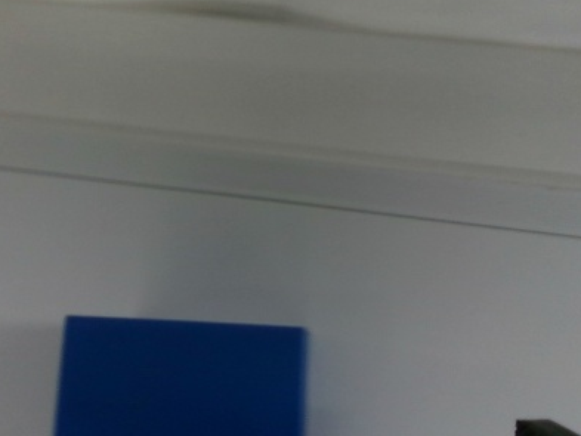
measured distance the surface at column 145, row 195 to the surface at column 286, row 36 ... 2.4 inches.
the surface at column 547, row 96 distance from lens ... 7.3 inches.
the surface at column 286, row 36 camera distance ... 7.7 inches.
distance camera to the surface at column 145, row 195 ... 7.4 inches.
